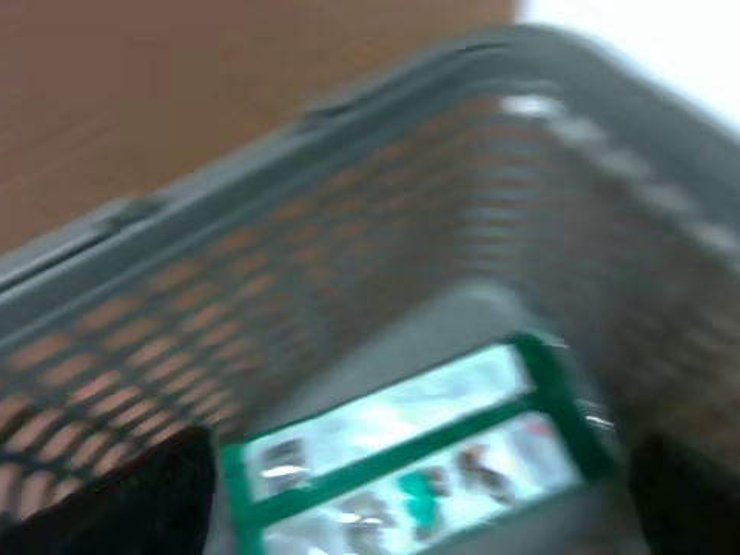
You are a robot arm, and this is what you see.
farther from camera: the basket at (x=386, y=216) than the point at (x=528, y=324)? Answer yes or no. No
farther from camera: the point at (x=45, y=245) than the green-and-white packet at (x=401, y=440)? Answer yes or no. No
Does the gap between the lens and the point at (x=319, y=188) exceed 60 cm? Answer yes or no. No
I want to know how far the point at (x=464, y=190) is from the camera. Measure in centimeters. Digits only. 37
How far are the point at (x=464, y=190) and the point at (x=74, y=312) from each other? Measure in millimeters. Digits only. 258
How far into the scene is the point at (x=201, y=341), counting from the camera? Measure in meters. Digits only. 0.32
